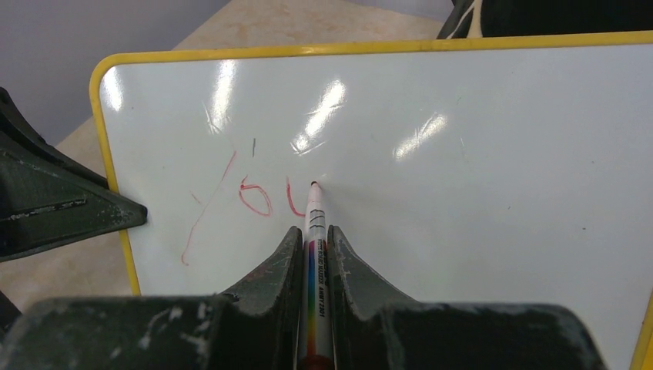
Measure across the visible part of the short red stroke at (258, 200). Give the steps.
Real size ~ 2.6 cm
Opposite edges: (240, 185), (271, 212)
Apparent size = sqrt((271 - 240)**2 + (212 - 185)**2) = 41 px
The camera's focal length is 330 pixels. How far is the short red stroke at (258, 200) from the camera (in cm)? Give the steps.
Depth = focal length * real size / apparent size = 330 * 2.6 / 41 = 20.9 cm
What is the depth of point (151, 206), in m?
0.225
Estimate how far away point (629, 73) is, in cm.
16.2
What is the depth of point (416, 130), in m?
0.182
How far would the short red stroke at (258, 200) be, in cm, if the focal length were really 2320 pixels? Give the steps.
Depth = focal length * real size / apparent size = 2320 * 2.6 / 41 = 147.1 cm
